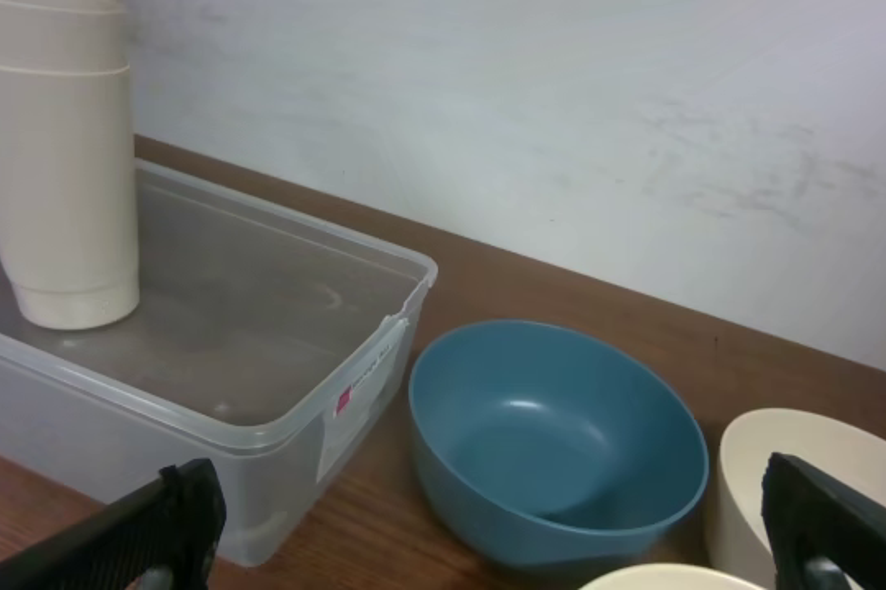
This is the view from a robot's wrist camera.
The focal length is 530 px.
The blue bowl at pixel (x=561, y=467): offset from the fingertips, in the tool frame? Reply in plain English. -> Move 52 mm right, 175 mm down and 195 mm forward.
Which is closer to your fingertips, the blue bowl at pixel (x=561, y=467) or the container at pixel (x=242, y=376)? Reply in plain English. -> Looks like the blue bowl.
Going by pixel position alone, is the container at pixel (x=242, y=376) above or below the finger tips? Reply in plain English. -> In the photo, the container at pixel (x=242, y=376) is above the finger tips.
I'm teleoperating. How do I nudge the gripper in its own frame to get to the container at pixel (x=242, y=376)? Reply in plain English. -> The TCP reaches the container at pixel (x=242, y=376) after a tool-frame translation of 161 mm left, 128 mm down and 228 mm forward.
